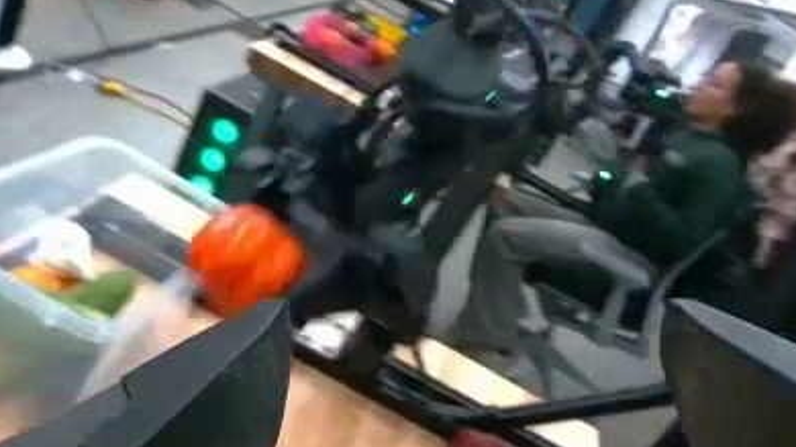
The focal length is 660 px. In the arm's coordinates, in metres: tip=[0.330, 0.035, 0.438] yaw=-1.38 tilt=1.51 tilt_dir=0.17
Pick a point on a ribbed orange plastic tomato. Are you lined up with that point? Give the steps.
Ribbed orange plastic tomato: pixel (245, 252)
Going straight down, the gripper lands: below the picture
Gap right in the picture ≈ -0.057 m
Gap up in the picture ≈ 0.299 m
Picture right, in the arm's axes = (cos(yaw), sin(yaw)) = (cos(-1.38), sin(-1.38)) = (0.190, -0.982)
Picture up, in the arm's axes = (-sin(yaw), cos(yaw)) = (0.982, 0.190)
Move = gap right * picture right + gap up * picture up = -0.057 * (0.190, -0.982) + 0.299 * (0.982, 0.190) = (0.283, 0.113) m
New position = tip + move = (0.330, 0.035) + (0.283, 0.113) = (0.613, 0.148) m
Distance to move = sqrt(0.283^2 + 0.113^2) = 0.305 m
Lined up (within 0.02 m)? 0.305 >= 0.02, so no
